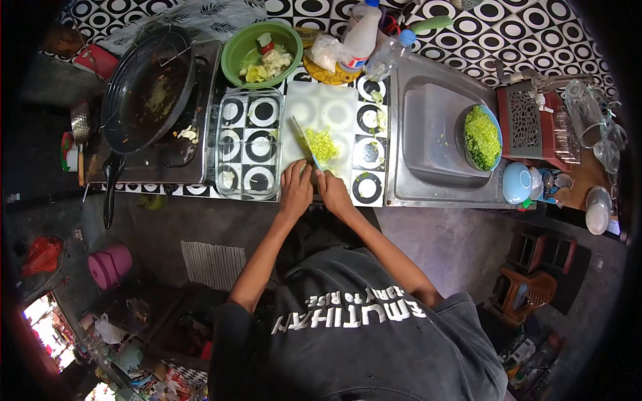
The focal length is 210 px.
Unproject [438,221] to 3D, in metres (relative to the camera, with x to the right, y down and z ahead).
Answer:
(0.981, 0.225, 1.489)

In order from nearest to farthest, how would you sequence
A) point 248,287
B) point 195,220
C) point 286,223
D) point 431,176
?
point 248,287
point 286,223
point 431,176
point 195,220

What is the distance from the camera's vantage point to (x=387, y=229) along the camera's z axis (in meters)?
1.446

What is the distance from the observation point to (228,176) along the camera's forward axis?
0.522 meters

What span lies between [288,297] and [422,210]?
143.7 cm

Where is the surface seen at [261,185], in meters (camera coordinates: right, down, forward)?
(-0.159, -0.025, 0.543)

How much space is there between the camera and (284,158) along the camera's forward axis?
549 mm

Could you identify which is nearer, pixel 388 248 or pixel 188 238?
pixel 388 248

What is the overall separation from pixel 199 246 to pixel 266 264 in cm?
123.2

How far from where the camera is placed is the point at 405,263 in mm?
376

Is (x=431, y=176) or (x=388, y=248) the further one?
(x=431, y=176)

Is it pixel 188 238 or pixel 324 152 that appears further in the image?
pixel 188 238

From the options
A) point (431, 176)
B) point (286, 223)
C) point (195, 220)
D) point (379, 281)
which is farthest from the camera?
point (195, 220)

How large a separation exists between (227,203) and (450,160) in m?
1.311

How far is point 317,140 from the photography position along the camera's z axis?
21.08 inches

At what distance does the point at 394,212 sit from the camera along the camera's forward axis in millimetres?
1435

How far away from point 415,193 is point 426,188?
49mm

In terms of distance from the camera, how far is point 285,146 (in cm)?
54.3

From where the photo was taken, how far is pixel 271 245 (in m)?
0.446

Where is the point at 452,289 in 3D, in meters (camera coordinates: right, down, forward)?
(1.354, 0.968, 1.609)

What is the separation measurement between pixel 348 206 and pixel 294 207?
0.131 meters

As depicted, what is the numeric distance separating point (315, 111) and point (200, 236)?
1.286 m

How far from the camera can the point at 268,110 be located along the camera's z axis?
52.2 centimetres
